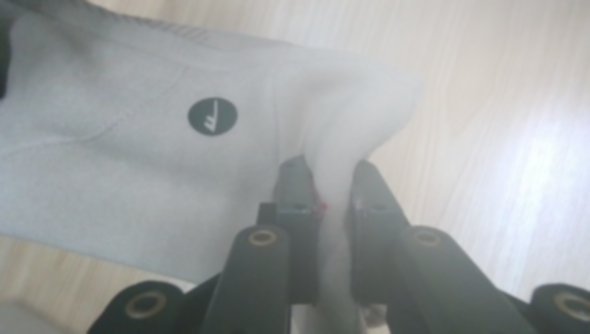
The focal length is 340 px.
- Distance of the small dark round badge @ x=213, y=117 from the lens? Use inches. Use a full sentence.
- The z-distance from the camera to the small dark round badge @ x=213, y=117 is 4.7 inches.
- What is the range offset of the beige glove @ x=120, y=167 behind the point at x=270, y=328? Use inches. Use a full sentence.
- Along the depth axis, the beige glove @ x=120, y=167 lies beyond the point at x=270, y=328 by 2.5 inches.
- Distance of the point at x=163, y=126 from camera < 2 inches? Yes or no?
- No.
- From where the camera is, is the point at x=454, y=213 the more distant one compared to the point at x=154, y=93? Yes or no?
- Yes.
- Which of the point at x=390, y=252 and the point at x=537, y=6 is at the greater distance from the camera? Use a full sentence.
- As for the point at x=390, y=252 and the point at x=537, y=6, the farther away is the point at x=537, y=6.
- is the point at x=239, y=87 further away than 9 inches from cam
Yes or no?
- No.
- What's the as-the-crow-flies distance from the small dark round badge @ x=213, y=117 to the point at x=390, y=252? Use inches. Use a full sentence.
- The vector from the small dark round badge @ x=213, y=117 to the point at x=390, y=252 has a length of 3.0 inches.
